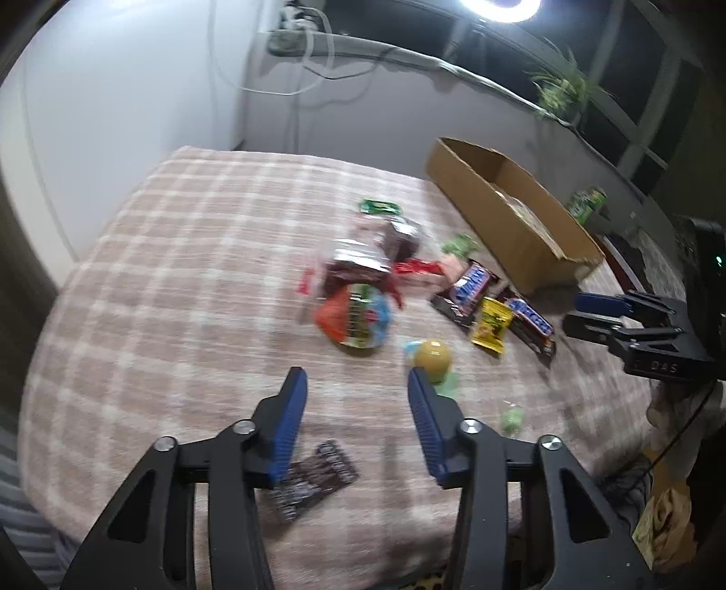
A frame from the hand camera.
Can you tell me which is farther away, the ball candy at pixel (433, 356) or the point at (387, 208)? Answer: point at (387, 208)
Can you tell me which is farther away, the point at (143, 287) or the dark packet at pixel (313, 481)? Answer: point at (143, 287)
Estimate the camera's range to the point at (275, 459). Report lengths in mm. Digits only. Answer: 63
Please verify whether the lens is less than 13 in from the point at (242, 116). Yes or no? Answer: no
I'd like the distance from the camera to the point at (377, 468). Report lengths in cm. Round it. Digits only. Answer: 14
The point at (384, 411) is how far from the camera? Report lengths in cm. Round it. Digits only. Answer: 16
